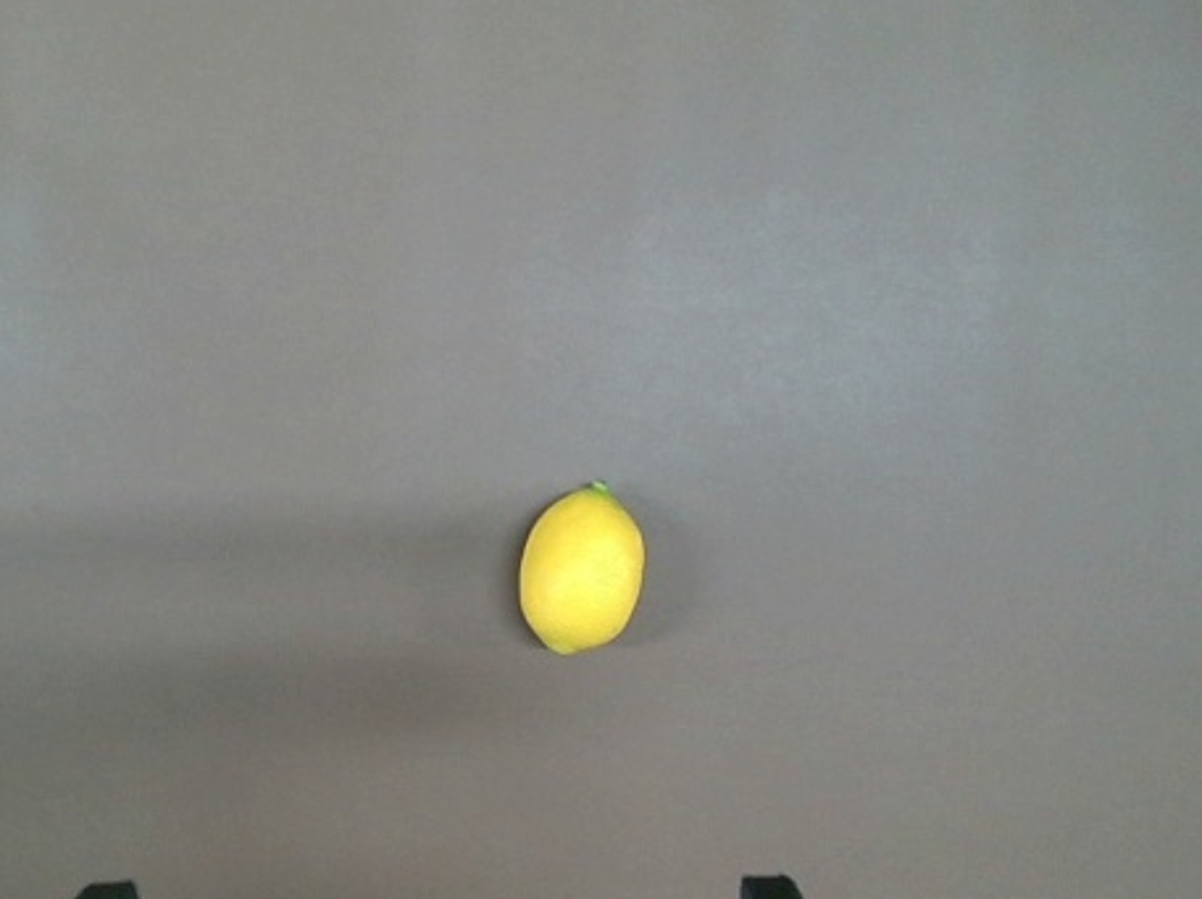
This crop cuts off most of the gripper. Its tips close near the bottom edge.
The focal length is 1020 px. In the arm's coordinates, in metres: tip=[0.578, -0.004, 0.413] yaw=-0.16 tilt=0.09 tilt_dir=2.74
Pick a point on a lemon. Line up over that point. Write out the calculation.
Lemon: pixel (585, 555)
Going straight down, the gripper lands at: (548, 572)
Offset right in the picture ≈ 0.019 m
Offset up in the picture ≈ 0.009 m
Picture right, in the arm's axes = (cos(yaw), sin(yaw)) = (cos(-0.16), sin(-0.16)) = (0.987, -0.159)
Picture up, in the arm's axes = (-sin(yaw), cos(yaw)) = (0.159, 0.987)
Move = offset right * picture right + offset up * picture up = 0.019 * (0.987, -0.159) + 0.009 * (0.159, 0.987) = (0.020, 0.006) m
New position = tip + move = (0.578, -0.004) + (0.020, 0.006) = (0.598, 0.002) m
Distance to move = sqrt(0.020^2 + 0.006^2) = 0.021 m
Lined up to begin with (within 0.02 m)? 0.021 >= 0.02, so no
